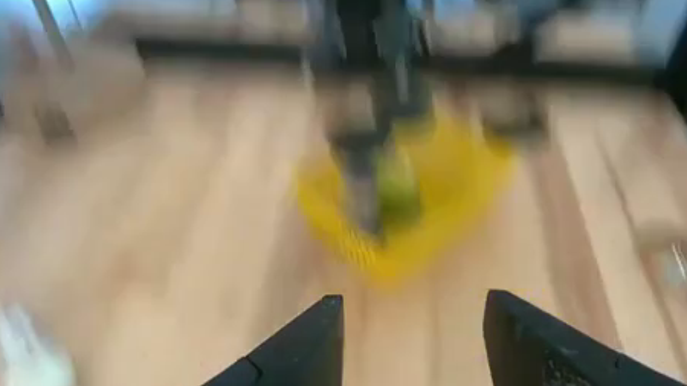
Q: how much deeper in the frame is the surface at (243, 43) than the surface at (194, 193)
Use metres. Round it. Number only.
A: 0.17
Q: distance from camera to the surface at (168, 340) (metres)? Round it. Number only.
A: 0.34
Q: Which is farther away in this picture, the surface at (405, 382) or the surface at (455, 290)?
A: surface at (455, 290)
